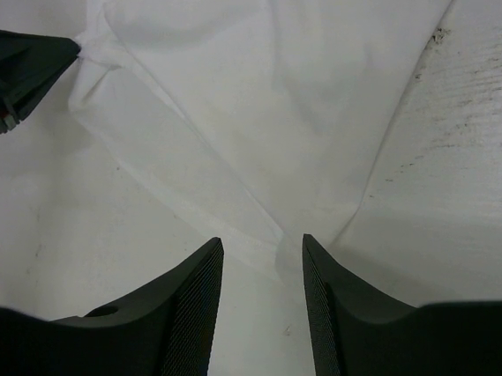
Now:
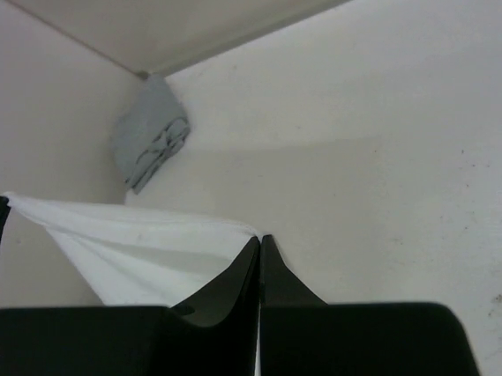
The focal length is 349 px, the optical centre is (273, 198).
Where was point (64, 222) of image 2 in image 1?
out of view
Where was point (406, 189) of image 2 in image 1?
out of view
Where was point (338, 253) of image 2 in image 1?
[179, 42]
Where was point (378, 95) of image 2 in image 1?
out of view
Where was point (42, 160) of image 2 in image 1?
out of view
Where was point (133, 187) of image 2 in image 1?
out of view
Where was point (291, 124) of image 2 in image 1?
out of view
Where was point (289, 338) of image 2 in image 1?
on the gripper
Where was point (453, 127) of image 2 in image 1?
out of view
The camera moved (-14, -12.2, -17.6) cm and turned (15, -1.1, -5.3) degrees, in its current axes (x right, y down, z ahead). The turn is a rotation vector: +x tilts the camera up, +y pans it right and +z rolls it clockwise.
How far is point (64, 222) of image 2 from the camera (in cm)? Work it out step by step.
Match in image 1: out of view, so can't triangulate
Depth by eye ≈ 29.6 cm
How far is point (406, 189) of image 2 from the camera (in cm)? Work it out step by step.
Match in image 1: out of view, so can't triangulate
Depth by eye ≈ 41.7 cm
